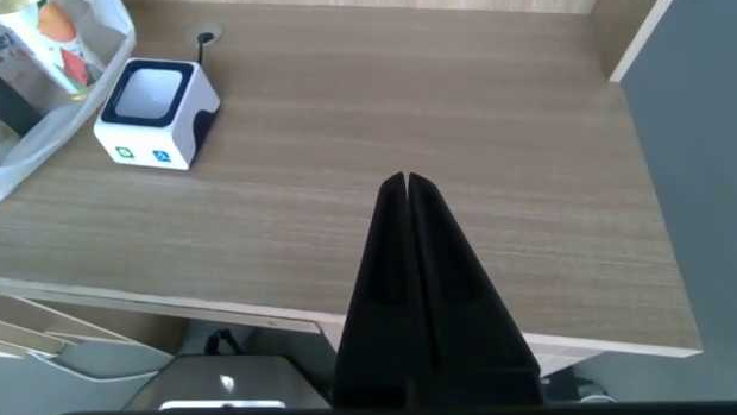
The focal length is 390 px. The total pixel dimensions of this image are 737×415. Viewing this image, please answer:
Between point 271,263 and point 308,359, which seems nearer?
point 271,263

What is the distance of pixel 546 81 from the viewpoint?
524 mm

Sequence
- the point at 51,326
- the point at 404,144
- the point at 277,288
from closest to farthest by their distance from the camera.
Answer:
the point at 277,288
the point at 404,144
the point at 51,326

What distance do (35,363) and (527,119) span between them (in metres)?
1.342

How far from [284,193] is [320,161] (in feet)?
0.193

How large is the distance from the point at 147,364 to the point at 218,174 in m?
0.845

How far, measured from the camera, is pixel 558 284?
1.248 ft

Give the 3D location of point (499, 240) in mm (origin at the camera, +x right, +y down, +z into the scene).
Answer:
(137, 35, 405)

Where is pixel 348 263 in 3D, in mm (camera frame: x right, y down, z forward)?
(-20, 56, 393)

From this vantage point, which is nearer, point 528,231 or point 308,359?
point 528,231

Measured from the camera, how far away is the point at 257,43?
583 mm

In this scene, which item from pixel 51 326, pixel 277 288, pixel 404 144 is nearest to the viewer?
pixel 277 288

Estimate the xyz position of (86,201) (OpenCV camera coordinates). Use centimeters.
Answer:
(-31.9, -0.7, 43.8)

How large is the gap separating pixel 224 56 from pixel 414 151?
0.323m

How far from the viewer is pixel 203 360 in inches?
37.88

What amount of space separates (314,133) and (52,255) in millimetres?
309

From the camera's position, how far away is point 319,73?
0.545 m

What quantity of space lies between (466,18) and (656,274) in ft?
1.451

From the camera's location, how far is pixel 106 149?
445 millimetres

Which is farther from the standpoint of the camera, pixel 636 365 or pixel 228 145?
pixel 636 365

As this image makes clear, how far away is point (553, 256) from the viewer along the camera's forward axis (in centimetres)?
39.5

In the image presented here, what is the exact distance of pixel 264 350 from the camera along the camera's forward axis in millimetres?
1025

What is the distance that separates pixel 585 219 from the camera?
41.8 centimetres
